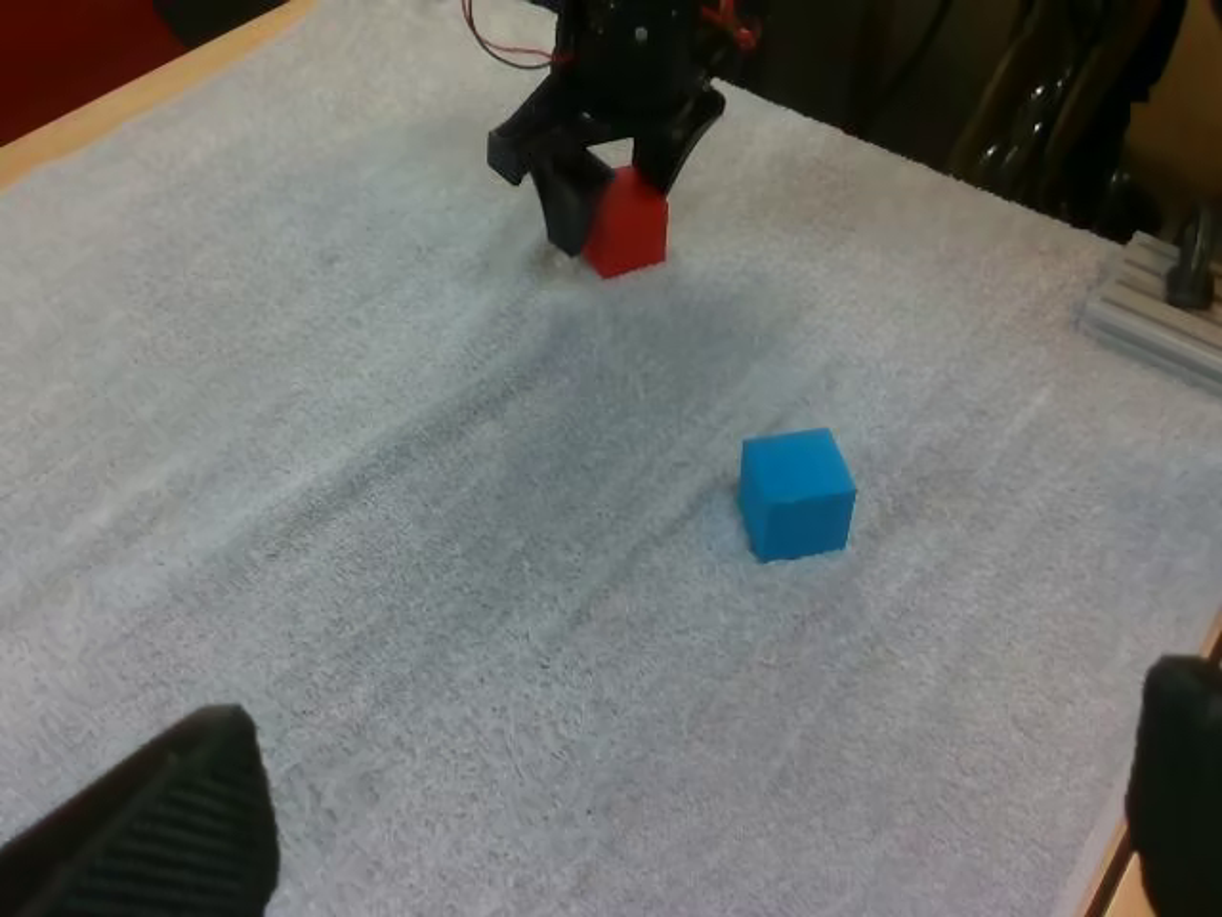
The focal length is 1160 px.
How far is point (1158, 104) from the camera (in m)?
1.295
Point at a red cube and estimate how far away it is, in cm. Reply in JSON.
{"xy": [625, 228], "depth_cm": 62.0}
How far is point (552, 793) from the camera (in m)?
0.434
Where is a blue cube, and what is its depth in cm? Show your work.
Location: (797, 493)
Edge pixels: (787, 432), (805, 557)
Span in pixels = sqrt((805 - 787)^2 + (557 - 432)^2) = 126 px
Real span: about 5.5 cm
Distance = focal length * real span / span in pixels = 1160 * 5.5 / 126 = 50.6 cm
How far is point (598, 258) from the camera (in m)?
0.632
